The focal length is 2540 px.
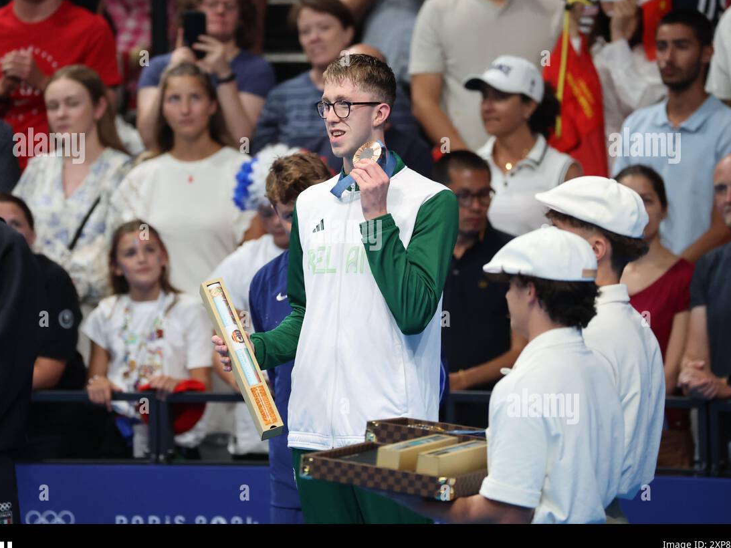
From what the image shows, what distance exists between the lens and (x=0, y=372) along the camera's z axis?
35.1 ft

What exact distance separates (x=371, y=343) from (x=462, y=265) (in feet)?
18.4

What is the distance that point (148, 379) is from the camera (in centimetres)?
1356

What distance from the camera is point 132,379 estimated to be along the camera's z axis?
537 inches

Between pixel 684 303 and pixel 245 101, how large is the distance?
4258mm

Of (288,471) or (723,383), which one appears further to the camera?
(723,383)

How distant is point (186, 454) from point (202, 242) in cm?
173

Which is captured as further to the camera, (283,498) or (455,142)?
(455,142)

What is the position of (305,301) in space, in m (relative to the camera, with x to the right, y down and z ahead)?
(-0.21, 0.09, 8.65)

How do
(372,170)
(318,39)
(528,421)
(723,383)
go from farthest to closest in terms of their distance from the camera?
(318,39), (723,383), (372,170), (528,421)

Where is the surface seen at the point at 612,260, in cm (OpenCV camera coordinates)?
(78, -4, 805)

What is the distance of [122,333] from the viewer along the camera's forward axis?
1381 centimetres

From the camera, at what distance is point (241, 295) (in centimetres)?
1305

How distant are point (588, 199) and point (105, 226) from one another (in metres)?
7.49

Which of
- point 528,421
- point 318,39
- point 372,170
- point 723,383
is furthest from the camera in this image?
point 318,39

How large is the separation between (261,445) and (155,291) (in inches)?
46.6

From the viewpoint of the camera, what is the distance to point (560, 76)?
15.5m

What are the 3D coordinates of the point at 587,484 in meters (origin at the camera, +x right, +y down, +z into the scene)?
(0.58, 0.54, 6.58)

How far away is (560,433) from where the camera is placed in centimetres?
647

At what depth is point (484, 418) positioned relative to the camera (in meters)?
13.0

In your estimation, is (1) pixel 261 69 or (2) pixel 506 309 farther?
(1) pixel 261 69

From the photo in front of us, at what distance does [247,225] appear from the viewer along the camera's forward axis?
14.9 m

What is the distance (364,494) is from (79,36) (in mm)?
9112
